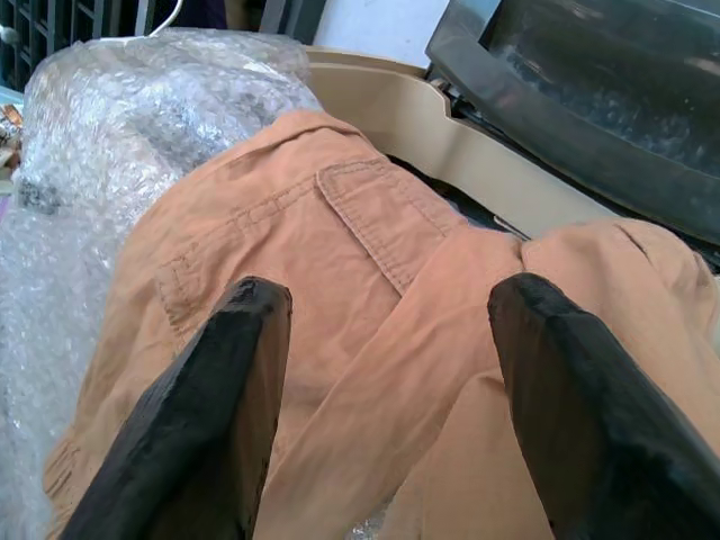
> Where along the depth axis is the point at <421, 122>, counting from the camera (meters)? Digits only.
0.516
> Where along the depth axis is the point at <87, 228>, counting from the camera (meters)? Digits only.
0.230
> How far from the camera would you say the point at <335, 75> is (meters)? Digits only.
0.434
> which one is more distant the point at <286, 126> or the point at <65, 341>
point at <65, 341>
